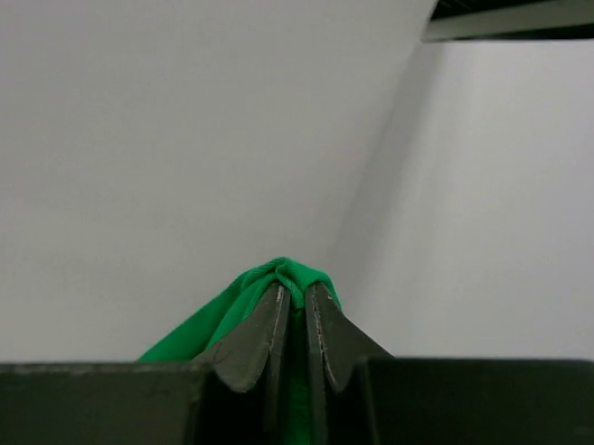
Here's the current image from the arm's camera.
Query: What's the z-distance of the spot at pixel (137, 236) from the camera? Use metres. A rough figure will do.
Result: 0.62 meters.
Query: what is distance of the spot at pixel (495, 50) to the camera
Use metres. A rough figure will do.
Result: 0.55 meters.
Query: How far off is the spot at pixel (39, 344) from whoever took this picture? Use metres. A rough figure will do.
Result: 0.63 meters.
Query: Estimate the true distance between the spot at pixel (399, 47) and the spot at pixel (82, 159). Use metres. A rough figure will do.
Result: 0.47 meters.
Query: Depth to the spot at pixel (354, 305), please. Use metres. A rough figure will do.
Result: 0.64 meters.
